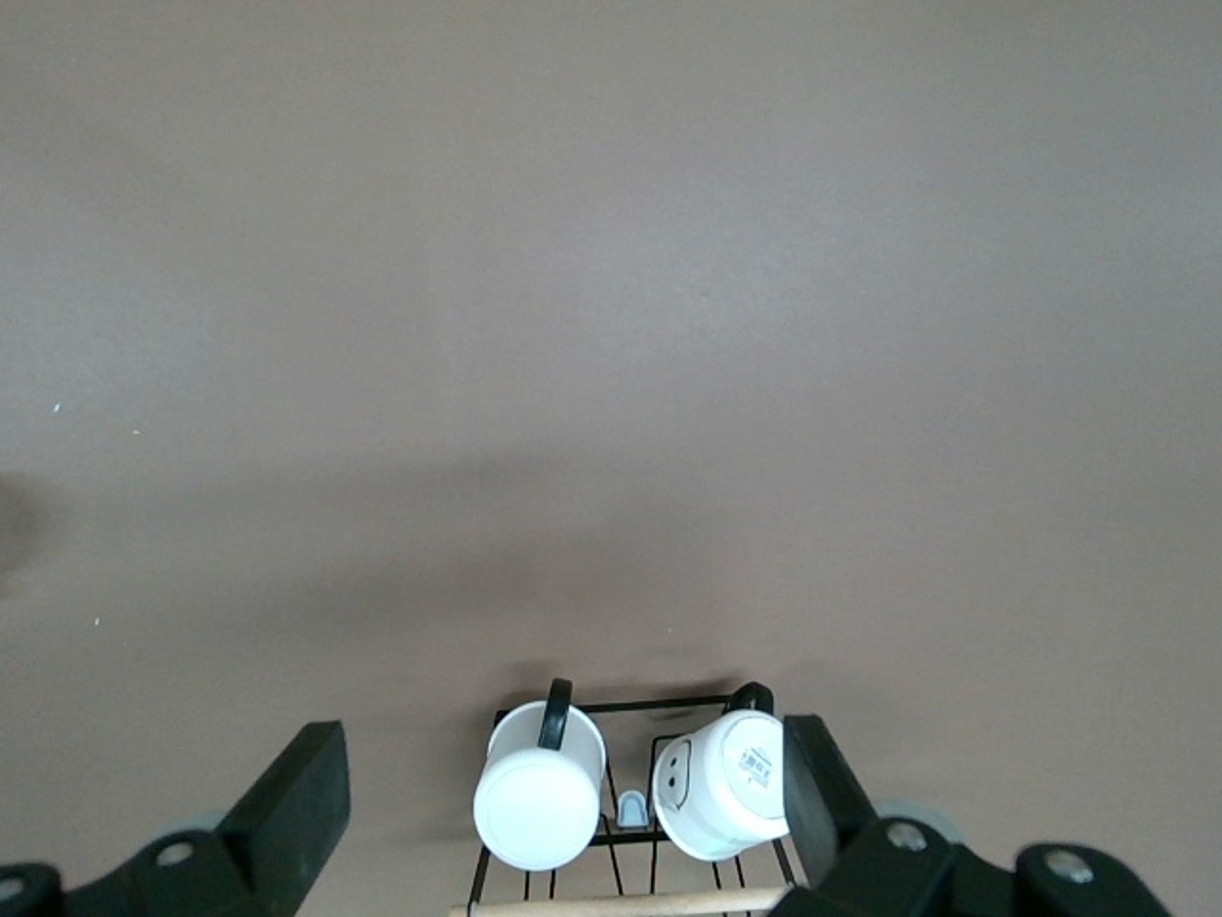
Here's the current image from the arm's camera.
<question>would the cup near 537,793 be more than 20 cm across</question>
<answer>no</answer>
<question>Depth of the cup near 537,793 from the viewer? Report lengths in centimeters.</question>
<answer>51.2</answer>
